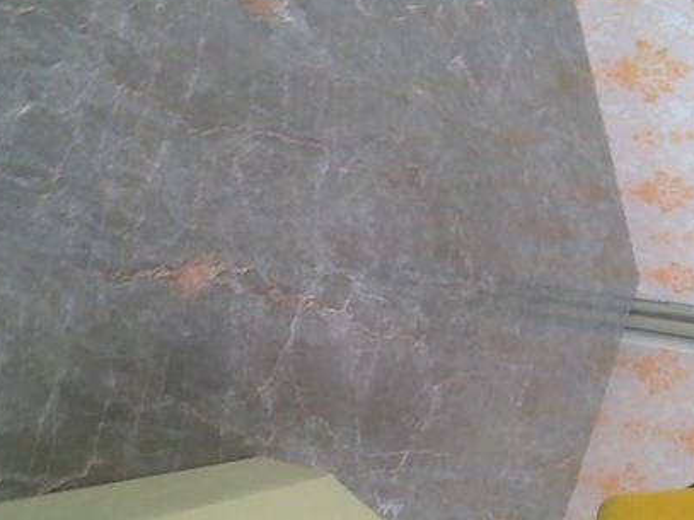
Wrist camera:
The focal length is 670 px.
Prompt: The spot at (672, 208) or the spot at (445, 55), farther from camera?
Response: The spot at (672, 208)

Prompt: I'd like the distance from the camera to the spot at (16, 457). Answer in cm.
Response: 18.2 centimeters

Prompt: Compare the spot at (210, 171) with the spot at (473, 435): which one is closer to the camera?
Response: The spot at (210, 171)

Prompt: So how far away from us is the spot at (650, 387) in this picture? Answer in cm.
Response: 76.9 centimeters

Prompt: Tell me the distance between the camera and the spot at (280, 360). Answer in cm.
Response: 27.8 centimeters

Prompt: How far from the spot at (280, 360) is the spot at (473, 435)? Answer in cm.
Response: 22.2 centimeters

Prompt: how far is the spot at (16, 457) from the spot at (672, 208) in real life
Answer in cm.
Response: 62.6 centimeters

